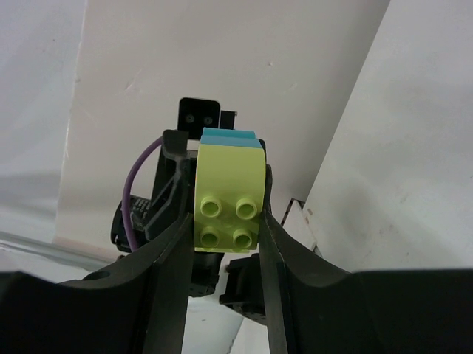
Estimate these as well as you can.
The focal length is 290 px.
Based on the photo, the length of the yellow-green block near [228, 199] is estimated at 5cm.
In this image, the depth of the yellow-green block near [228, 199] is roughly 13cm.
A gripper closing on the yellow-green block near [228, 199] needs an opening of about 3cm.
